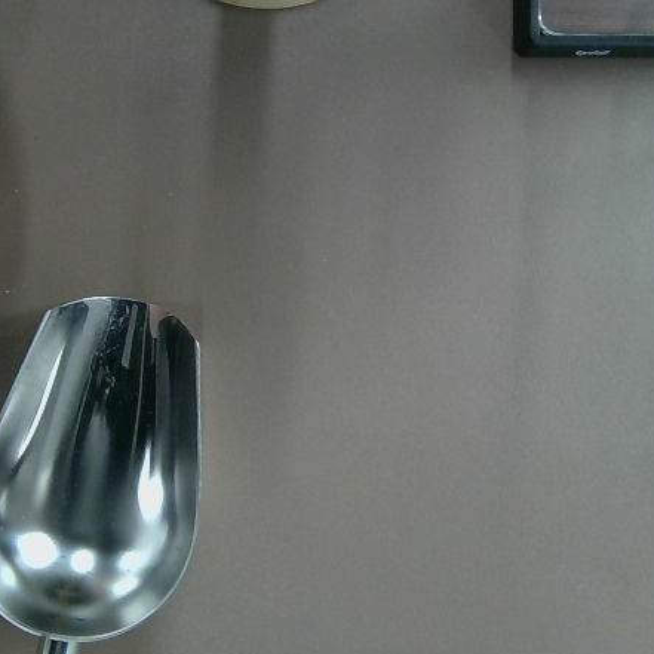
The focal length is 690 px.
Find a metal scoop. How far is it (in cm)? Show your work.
Pixel: (80, 510)
Endpoints: (40, 635), (158, 307)
Size in the image = √((158 - 40)² + (635 - 307)²) = 349 px
Actual size ≈ 15.1 cm
Distance from the camera = focal length × actual size / size in the image = 690 × 15.1 / 349 = 29.9 cm
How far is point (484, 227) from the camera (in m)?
0.33
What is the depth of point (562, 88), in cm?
32.9
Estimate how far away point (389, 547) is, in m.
0.34
